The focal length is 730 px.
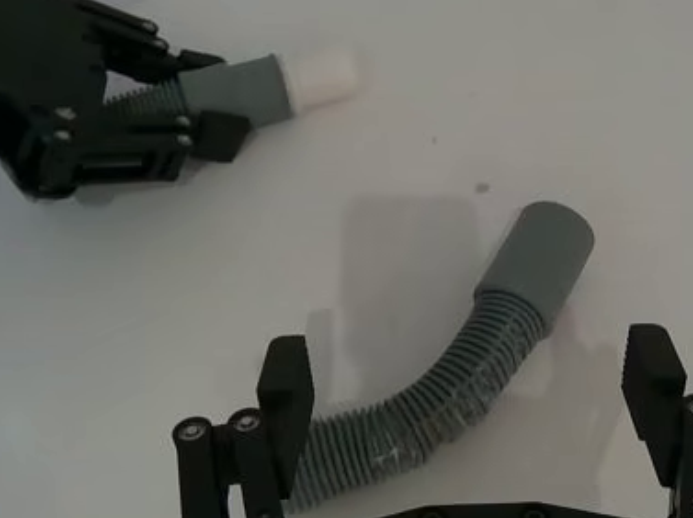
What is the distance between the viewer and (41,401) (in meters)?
0.255

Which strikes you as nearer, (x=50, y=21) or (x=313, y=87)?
(x=50, y=21)

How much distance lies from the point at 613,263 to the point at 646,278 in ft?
0.043

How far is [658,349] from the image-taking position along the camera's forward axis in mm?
159

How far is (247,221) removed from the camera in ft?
0.917

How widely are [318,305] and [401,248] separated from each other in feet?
0.122

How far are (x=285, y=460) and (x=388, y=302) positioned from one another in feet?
0.374

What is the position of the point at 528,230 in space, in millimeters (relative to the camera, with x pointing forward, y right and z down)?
(233, 60, -9)

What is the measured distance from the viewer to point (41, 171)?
23.9 centimetres

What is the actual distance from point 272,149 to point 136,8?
10.4 centimetres

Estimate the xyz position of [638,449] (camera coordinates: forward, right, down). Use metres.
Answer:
(0.222, 0.094, 0.062)

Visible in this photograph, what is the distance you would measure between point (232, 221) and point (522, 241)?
4.40 inches

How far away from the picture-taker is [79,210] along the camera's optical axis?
290mm

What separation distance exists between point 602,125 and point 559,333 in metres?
0.095

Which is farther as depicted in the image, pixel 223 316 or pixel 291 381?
pixel 223 316

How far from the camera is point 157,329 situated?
262mm

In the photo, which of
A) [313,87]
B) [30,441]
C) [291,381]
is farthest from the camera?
[313,87]

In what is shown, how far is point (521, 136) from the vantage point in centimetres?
28.6

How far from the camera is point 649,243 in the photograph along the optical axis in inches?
10.14

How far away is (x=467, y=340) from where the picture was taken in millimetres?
212

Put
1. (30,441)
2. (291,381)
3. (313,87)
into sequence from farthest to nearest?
(313,87) → (30,441) → (291,381)

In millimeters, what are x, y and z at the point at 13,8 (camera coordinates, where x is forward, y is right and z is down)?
(251, -107, -81)
